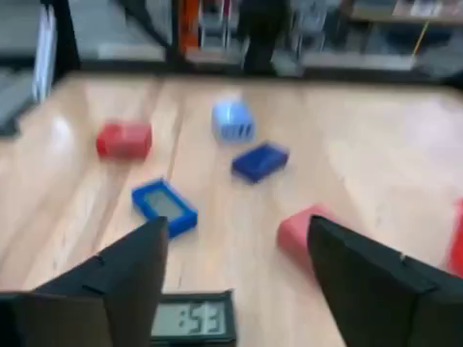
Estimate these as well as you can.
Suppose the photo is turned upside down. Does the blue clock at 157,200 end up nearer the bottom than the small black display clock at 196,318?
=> Yes
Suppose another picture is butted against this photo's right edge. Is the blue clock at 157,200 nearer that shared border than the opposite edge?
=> No
